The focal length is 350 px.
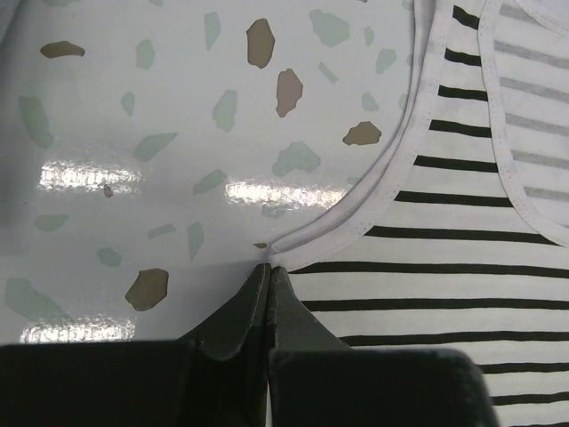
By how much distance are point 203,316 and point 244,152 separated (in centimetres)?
7.2

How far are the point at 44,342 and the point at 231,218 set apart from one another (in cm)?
8.5

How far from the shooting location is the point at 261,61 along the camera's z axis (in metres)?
0.147

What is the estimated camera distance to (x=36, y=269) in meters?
0.129

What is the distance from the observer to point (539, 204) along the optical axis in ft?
0.622

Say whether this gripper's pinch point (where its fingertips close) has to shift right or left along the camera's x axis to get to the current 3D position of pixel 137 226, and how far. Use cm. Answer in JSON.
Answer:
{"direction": "left", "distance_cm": 5.3}

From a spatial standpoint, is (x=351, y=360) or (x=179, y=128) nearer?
(x=351, y=360)

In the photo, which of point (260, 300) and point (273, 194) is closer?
point (260, 300)

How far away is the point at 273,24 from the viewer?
0.147 metres

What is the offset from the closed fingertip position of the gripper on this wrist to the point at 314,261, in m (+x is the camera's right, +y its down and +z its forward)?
(0.019, -0.004, 0.008)

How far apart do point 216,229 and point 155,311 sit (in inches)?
1.63

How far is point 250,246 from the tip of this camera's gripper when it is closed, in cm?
1.5

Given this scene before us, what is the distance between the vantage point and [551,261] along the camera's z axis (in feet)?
0.633

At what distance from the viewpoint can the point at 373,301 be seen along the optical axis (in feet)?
0.542

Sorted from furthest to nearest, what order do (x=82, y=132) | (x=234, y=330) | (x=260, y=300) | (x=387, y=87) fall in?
(x=387, y=87) → (x=82, y=132) → (x=260, y=300) → (x=234, y=330)

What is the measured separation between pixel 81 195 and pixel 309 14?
121mm

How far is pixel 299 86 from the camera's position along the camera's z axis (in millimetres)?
152

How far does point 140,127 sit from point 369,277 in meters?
0.119

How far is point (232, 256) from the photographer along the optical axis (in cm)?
14.8

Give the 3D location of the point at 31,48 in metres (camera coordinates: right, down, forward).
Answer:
(-0.094, -0.061, 0.124)

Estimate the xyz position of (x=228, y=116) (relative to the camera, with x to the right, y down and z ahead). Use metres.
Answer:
(-0.026, -0.041, 0.145)

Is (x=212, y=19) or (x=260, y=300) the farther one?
(x=212, y=19)

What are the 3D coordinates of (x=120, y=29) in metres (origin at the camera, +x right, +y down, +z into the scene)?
(-0.065, -0.072, 0.132)

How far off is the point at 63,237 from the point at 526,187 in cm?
22.4

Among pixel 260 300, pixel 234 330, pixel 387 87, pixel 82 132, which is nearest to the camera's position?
pixel 234 330

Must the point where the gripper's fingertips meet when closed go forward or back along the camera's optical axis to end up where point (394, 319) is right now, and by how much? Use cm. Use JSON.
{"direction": "forward", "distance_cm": 2.0}

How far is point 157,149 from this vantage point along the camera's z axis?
13.8 centimetres
